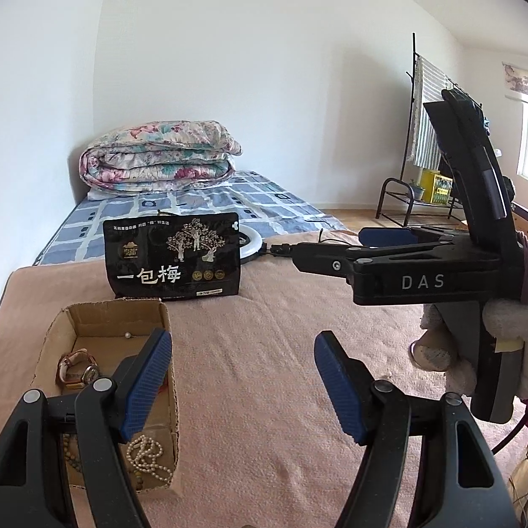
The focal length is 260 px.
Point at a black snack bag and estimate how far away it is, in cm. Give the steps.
Position in the image: (156, 256)
Edges: (170, 216), (174, 299)
Apparent size = √((174 - 170)² + (299 - 216)²) = 83 px
True size ≈ 14.5 cm
Depth = focal length × true size / apparent size = 260 × 14.5 / 83 = 45.4 cm
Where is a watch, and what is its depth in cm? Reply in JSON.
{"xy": [67, 380], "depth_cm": 27.3}
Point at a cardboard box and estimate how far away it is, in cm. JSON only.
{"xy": [97, 328], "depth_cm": 35.2}
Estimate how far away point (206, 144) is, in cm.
105.2
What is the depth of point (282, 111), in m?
1.543
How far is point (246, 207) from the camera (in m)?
0.978
